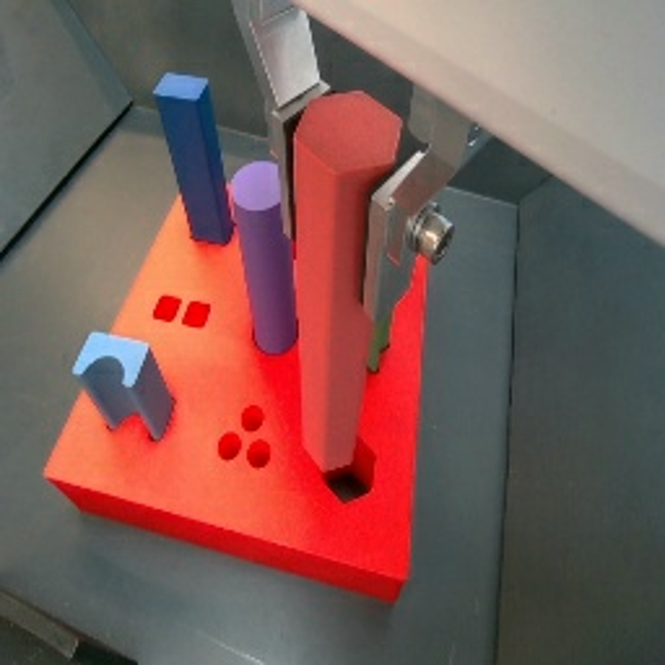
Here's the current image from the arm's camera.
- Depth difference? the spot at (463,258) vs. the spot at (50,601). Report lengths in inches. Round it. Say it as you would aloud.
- Six inches
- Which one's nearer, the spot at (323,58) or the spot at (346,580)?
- The spot at (346,580)
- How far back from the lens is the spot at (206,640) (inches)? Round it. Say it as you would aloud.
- Ten inches
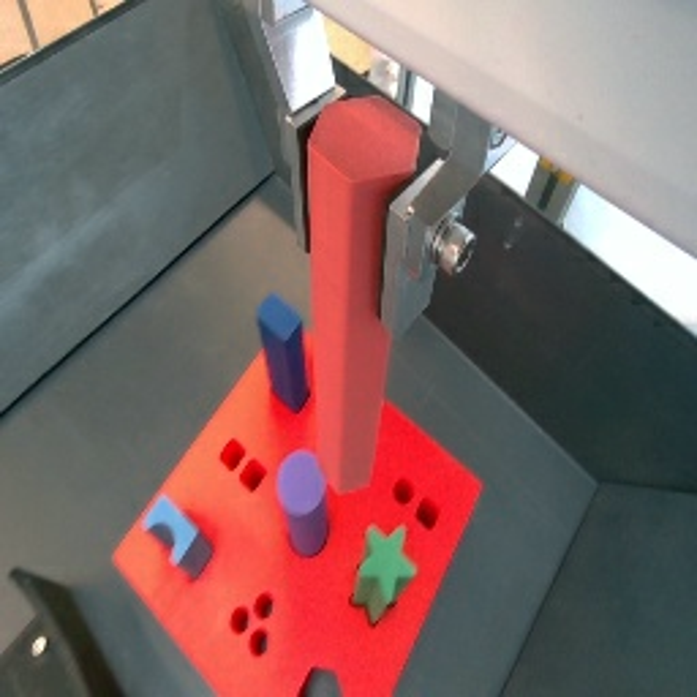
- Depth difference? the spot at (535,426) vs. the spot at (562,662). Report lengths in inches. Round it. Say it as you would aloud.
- Four inches
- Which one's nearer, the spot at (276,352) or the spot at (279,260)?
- The spot at (276,352)
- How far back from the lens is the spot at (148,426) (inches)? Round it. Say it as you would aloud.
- Eighteen inches
